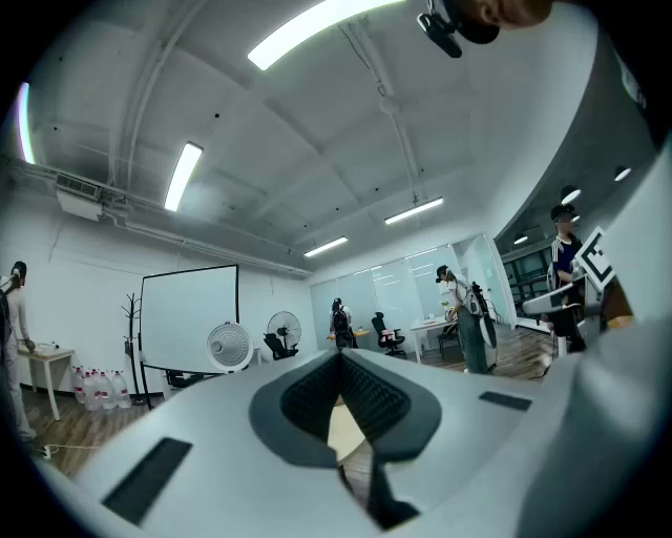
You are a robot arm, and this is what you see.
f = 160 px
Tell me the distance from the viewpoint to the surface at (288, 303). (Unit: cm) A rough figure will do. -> The depth is 448 centimetres.
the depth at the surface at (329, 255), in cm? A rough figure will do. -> I'd estimate 515 centimetres.
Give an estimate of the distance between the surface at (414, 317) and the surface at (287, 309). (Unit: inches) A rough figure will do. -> They're about 134 inches apart.
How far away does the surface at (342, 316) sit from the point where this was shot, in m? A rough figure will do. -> 2.90 metres or so.
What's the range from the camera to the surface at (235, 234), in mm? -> 3494 millimetres.
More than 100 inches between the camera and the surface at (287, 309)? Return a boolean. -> True
